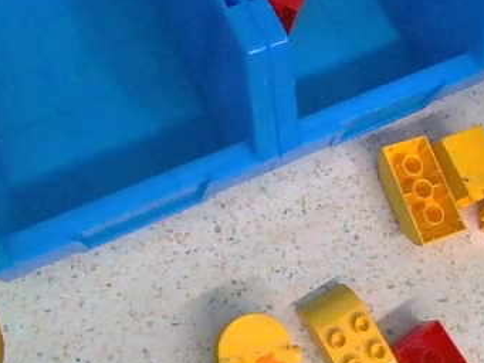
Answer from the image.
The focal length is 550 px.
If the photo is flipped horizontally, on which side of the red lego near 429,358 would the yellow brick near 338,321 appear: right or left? right
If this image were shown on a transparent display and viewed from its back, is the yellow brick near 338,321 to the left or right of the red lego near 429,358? right
